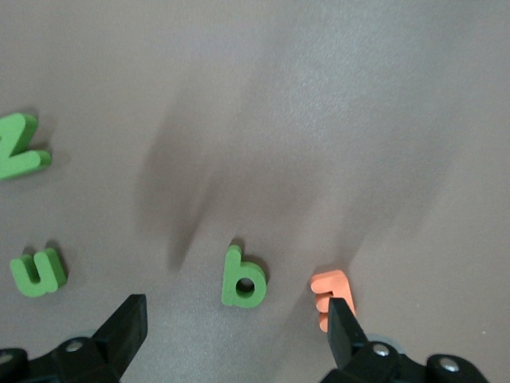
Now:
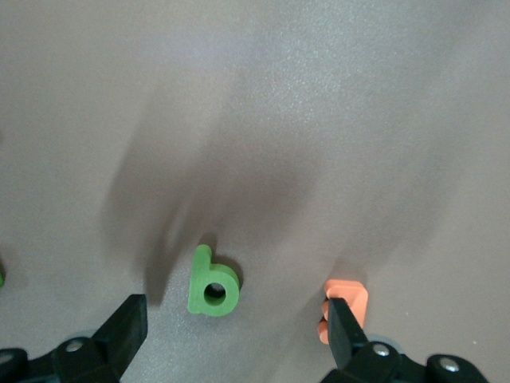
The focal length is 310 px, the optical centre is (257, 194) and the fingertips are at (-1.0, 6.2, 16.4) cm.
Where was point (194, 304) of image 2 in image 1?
[227, 297]
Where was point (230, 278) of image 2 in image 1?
[258, 273]
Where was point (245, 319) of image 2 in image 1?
[271, 311]
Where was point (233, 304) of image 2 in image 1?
[260, 297]
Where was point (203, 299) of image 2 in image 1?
[235, 292]
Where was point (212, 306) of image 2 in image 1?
[242, 299]
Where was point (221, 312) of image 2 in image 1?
[251, 304]
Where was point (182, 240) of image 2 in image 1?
[210, 235]
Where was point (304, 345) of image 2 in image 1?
[308, 335]
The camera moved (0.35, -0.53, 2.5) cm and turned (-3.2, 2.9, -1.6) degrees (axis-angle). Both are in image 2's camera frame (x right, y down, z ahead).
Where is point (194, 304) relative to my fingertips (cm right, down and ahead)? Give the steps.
Same point in image 1: (227, 297)
Lens distortion: small
Corrected for the turn = (227, 297) rotated by (3.2, -2.9, 1.6) degrees = (209, 278)
Parallax in y = 278 - 304 = -26 px
Pixels from centre = 278 - 194 = 84 px
Depth = (focal length · move down - pixels from centre · move ahead) / parallax = (310 · (-0.53) - 84 · 2.5) / (-26) = (-164.3 - 210) / (-26) = -374.3 / (-26) = 14.4 cm
Right of the camera = (x - centre x) · depth / focal length = (194 - 257) · 14.4 / 310 = -2.9 cm
Down from the camera = (y - centre y) · depth / focal length = (304 - 194) · 14.4 / 310 = 5.1 cm
From the fingertips = (right, down, depth) - fingertips = (-2.9, 5.1, 14.4) - (-1.0, 6.2, 16.4) = (-1.9, -1.1, -2.0) cm
If I closed now, would that point be between the fingertips? maybe
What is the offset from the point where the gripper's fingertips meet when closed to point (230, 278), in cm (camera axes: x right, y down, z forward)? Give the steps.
Same point in image 1: (258, 273)
Lens distortion: small
Corrected for the turn = (258, 273) rotated by (3.2, -2.9, 1.6) degrees = (240, 255)
Parallax in y = 255 - 278 = -23 px
Pixels from centre = 255 - 194 = 61 px
Depth = (focal length · move down - pixels from centre · move ahead) / parallax = (310 · (-0.53) - 61 · 2.5) / (-23) = (-164.3 - 152.5) / (-23) = -316.8 / (-23) = 13.8 cm
Right of the camera = (x - centre x) · depth / focal length = (230 - 257) · 13.8 / 310 = -1.2 cm
Down from the camera = (y - centre y) · depth / focal length = (278 - 194) · 13.8 / 310 = 3.7 cm
From the fingertips = (right, down, depth) - fingertips = (-1.2, 3.7, 13.8) - (-1.0, 6.2, 16.4) = (-0.2, -2.5, -2.6) cm
If I closed now, would that point be between the fingertips? no
